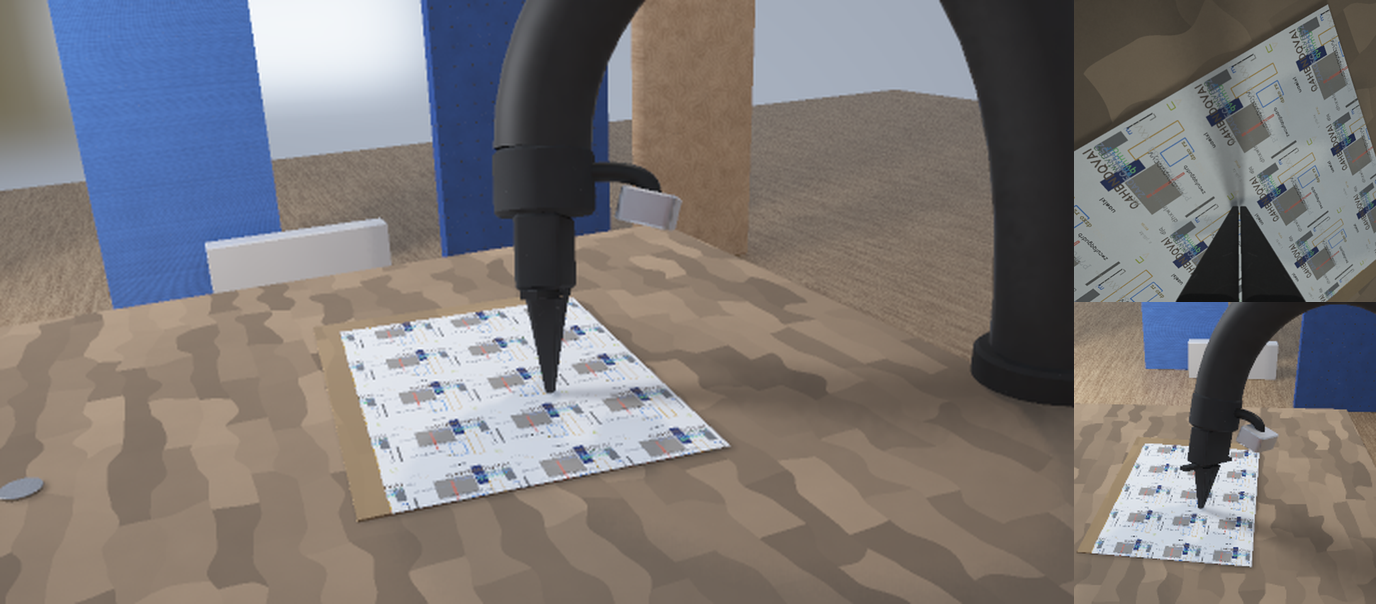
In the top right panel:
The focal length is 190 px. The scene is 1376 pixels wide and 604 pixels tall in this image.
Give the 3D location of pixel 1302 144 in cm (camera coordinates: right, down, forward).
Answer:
(5.3, -0.4, 13.0)

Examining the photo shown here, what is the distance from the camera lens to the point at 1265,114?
119mm

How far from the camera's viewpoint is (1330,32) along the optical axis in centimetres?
11.9

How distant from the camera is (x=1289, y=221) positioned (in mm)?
139

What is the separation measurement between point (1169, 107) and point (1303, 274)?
16.2 cm

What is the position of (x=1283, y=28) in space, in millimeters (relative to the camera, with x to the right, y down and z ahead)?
(35, -73, 113)

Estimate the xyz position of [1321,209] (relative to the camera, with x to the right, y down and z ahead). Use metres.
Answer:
(0.074, 0.045, 0.145)

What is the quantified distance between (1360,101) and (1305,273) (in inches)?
5.57

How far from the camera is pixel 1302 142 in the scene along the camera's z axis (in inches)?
5.10

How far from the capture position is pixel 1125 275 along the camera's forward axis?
0.382 feet

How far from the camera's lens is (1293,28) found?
0.370 feet

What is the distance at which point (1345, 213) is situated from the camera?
15.2 centimetres

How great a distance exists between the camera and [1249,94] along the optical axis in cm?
11.4

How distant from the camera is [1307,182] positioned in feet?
0.45

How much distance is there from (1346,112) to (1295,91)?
0.146 ft

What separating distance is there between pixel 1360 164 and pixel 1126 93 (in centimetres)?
16.8
